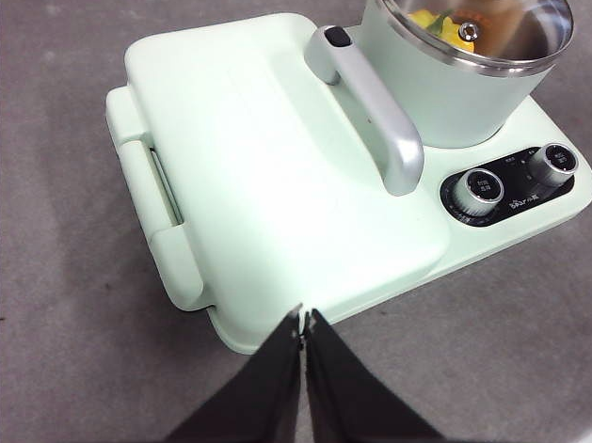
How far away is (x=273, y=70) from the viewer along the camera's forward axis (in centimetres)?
33.9

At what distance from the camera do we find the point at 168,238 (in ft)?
0.892

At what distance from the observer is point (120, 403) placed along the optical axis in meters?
0.294

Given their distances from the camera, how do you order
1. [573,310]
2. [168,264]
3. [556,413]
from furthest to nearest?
[573,310] → [556,413] → [168,264]

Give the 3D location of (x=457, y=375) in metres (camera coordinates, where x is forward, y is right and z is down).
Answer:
(0.333, 0.126, 0.120)

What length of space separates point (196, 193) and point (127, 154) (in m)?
0.067

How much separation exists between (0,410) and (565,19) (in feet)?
1.645

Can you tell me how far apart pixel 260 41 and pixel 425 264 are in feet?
0.733

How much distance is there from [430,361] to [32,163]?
370 mm

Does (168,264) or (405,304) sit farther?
(405,304)

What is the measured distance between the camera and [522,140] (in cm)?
38.8

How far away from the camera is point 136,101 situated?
317 mm

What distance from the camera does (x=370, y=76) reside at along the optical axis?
29.2 centimetres

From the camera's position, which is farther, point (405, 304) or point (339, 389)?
point (405, 304)

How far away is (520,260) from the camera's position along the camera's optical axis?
39.0 cm

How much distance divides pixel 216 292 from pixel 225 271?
1.4cm

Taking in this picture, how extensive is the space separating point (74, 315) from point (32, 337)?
30mm

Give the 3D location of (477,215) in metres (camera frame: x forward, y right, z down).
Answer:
(0.332, 0.142, -0.004)

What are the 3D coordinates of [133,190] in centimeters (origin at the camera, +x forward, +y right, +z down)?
(29.9, -11.2, -2.2)

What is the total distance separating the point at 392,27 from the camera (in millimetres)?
310

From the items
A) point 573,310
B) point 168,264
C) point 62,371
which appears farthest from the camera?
point 573,310

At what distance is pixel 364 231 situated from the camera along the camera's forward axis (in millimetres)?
277

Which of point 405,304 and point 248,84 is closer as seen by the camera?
point 248,84
